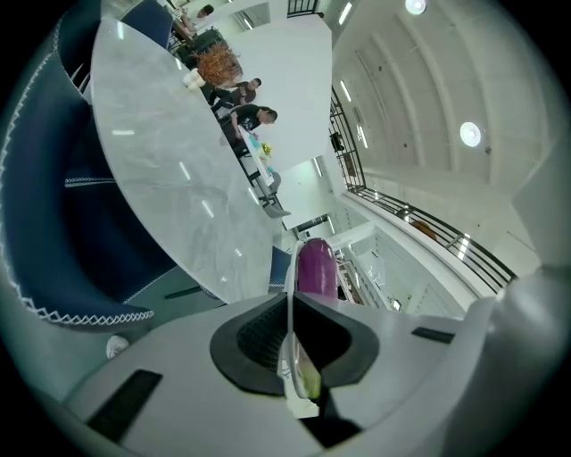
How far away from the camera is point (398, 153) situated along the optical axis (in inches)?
178.94

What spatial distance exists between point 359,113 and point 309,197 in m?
5.149

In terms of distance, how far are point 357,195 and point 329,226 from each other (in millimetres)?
2456

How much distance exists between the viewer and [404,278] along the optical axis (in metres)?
2.476

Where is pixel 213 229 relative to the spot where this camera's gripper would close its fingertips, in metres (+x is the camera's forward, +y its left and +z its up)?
(0.225, 0.205, 0.048)

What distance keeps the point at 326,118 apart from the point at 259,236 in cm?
354.1

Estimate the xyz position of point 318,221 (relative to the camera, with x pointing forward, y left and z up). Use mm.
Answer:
(6534, -1548, 295)

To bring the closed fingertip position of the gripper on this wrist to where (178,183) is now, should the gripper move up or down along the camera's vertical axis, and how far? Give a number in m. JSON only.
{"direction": "up", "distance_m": 0.158}

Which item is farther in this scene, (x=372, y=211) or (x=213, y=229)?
(x=372, y=211)

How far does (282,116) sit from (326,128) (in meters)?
1.083

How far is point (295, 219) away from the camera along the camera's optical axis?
21.270ft

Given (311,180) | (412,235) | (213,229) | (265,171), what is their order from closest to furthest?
1. (213,229)
2. (265,171)
3. (412,235)
4. (311,180)

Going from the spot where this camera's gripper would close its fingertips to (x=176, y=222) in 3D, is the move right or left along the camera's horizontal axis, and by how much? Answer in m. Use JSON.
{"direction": "left", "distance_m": 0.231}

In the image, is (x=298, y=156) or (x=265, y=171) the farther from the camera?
(x=298, y=156)

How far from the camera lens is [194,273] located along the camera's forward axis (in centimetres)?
22.8

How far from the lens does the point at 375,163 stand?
6.074 m

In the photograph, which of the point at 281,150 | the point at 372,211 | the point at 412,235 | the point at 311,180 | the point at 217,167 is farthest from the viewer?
the point at 311,180

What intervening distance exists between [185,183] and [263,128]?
3219 mm

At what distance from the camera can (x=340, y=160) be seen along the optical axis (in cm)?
465.9

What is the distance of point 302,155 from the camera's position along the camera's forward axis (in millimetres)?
3066

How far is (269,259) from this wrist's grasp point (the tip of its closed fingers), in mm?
545

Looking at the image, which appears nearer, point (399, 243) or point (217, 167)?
point (217, 167)

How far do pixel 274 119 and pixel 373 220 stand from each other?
3085 mm

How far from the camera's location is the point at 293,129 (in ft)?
8.980

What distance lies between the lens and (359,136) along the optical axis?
5821mm

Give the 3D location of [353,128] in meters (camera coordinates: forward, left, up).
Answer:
(5.636, -3.420, 5.161)

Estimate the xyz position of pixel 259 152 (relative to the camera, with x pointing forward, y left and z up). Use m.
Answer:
(1.587, 0.364, 0.974)
